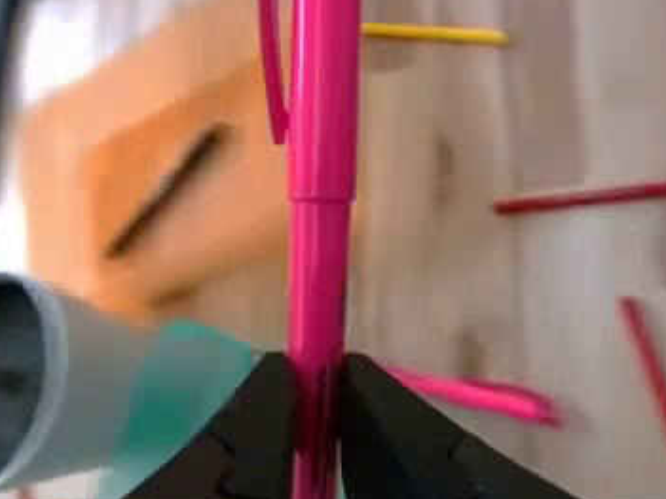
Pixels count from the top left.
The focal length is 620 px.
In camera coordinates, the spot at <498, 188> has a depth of 382 mm.
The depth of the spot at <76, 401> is 314 mm.
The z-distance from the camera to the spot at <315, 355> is 97 mm.
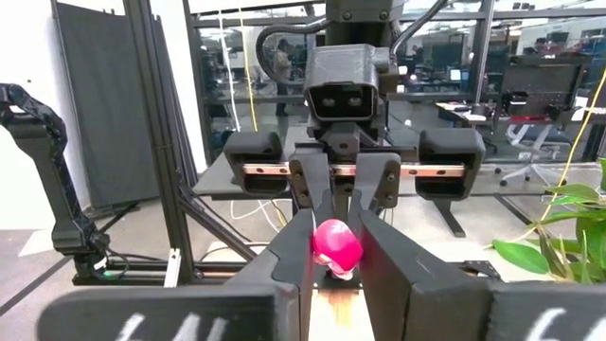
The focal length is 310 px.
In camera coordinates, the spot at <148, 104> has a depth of 591 mm.
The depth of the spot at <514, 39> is 3397 mm.
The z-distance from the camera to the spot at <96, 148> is 2727 mm.
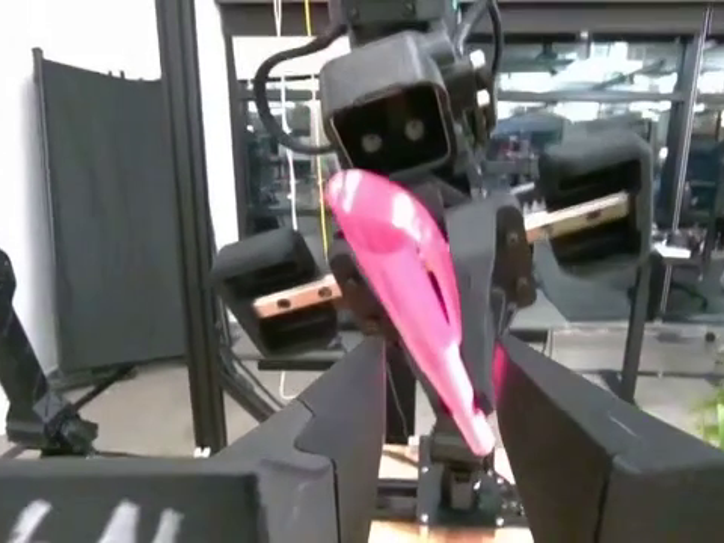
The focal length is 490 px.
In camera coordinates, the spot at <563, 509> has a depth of 69 mm.
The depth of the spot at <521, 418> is 85 mm.
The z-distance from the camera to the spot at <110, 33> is 3098 mm.
